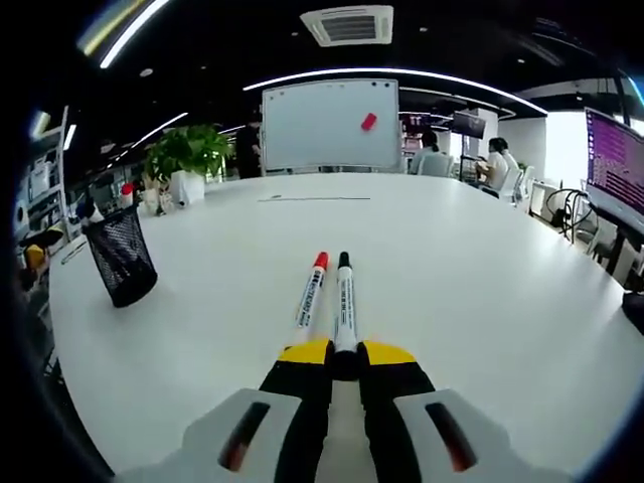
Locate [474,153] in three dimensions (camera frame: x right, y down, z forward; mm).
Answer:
(3698, -2498, 4462)

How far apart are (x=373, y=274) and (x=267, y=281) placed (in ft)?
0.34

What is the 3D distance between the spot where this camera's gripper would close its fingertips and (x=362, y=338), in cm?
0.9

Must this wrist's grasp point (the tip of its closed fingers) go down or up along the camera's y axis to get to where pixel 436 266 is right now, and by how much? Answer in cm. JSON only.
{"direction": "up", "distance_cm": 3.4}

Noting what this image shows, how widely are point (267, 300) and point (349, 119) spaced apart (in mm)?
1290

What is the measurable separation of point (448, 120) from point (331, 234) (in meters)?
6.38

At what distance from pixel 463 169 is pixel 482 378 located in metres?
3.68

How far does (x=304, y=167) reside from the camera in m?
1.33

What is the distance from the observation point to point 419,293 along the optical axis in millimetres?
171

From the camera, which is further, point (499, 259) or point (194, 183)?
point (194, 183)

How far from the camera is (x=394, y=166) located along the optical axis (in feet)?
4.05

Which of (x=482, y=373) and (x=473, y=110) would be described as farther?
(x=473, y=110)

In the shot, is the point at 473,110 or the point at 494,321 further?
the point at 473,110

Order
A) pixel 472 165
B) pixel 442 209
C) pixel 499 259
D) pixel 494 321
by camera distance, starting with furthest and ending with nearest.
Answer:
pixel 472 165
pixel 442 209
pixel 499 259
pixel 494 321

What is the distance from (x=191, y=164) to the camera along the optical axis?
54.8cm

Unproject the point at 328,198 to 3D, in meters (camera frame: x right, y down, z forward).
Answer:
(-0.022, -0.115, 0.510)

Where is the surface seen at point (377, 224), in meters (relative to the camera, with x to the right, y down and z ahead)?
(0.064, -0.033, 0.329)

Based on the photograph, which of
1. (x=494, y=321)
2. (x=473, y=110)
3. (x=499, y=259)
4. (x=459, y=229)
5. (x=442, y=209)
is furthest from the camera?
(x=473, y=110)

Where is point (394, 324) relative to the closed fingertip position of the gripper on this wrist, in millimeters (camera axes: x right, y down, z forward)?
(30, 1, 13)

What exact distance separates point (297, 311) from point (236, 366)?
6.6 cm

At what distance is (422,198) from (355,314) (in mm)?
438

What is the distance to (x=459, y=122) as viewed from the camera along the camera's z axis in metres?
2.40

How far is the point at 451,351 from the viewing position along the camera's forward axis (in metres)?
0.11

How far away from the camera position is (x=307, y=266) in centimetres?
22.2

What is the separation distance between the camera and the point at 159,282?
0.620 feet

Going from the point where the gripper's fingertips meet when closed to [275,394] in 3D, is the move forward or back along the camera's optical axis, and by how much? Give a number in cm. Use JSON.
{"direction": "back", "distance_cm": 7.3}

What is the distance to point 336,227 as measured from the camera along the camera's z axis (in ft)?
1.05
